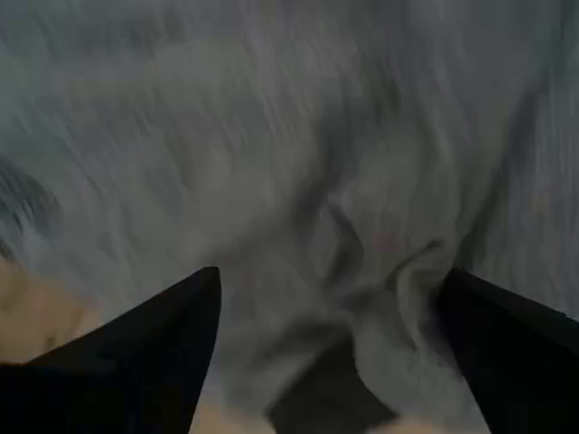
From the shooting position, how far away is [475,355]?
0.287 feet

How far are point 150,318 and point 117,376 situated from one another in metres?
0.017

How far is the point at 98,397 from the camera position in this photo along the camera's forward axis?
0.052 metres

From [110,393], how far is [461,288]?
0.078 metres

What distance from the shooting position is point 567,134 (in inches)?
4.82

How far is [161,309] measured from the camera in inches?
3.08

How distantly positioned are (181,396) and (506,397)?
0.218 feet

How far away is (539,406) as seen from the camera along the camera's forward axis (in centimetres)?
6.8

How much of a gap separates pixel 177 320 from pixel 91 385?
26mm

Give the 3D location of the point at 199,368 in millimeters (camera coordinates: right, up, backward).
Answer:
(-21, -35, -90)

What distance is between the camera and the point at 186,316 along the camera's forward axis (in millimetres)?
80

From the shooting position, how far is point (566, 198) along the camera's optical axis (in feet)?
0.406

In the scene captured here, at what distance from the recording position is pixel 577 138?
0.122 meters

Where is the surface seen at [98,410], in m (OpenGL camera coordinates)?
(-0.026, -0.026, -0.052)

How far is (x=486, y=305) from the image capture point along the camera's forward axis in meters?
0.083

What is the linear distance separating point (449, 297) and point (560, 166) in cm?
6.3

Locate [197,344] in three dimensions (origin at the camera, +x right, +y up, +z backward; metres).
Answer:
(-0.021, -0.028, -0.087)

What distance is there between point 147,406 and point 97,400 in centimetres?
1.6
